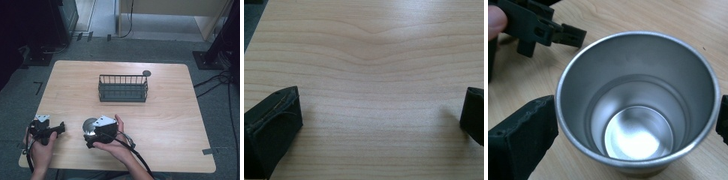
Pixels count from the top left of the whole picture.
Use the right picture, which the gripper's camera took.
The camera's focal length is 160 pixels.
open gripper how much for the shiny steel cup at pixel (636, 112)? 7.6 cm
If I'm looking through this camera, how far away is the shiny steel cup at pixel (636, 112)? 15.3 cm
